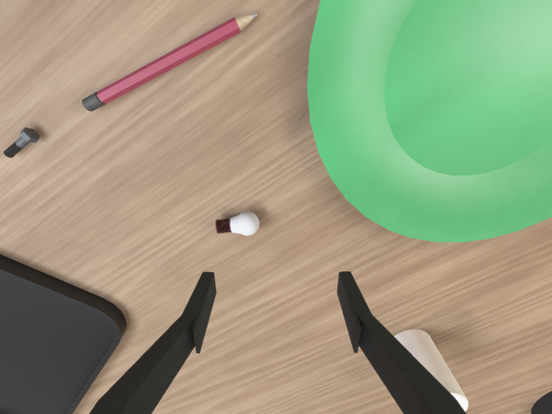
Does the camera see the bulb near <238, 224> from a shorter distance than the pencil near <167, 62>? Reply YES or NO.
NO
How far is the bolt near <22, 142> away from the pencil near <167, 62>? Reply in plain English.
Roughly 11.9 centimetres in a straight line.
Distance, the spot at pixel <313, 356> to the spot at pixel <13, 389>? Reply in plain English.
Approximately 34.4 centimetres.
